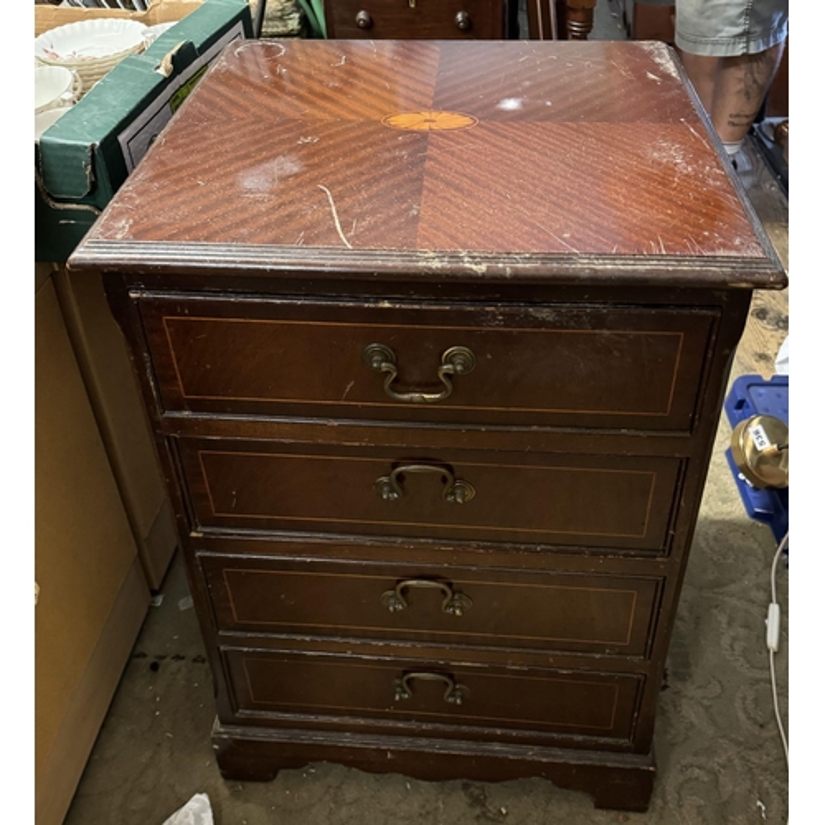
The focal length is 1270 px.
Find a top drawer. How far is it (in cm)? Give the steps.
Position in the image: (428, 362)
Edges: (150, 352), (700, 372)
Size in pixels = √((700 − 150)² + (372 − 352)²) = 550 px
Actual size ≈ 41.3 cm
Distance = focal length × actual size / size in pixels = 1270 × 41.3 / 550 = 95.4 cm
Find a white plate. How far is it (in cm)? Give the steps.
Position in the image: (89, 40)
Edges: (35, 48), (144, 32)
Size in pixels = √((144 − 35)² + (48 − 32)²) = 110 px
Actual size ≈ 11.6 cm
Distance = focal length × actual size / size in pixels = 1270 × 11.6 / 110 = 133.9 cm
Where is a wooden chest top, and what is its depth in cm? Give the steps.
Position in the image: (439, 169)
Edges: (142, 164), (726, 174)
Size in pixels = √((726 − 142)² + (174 − 164)²) = 584 px
Actual size ≈ 45.7 cm
Distance = focal length × actual size / size in pixels = 1270 × 45.7 / 584 = 99.4 cm
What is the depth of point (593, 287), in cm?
91.7
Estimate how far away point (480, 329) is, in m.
0.939
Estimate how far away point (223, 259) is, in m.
0.921
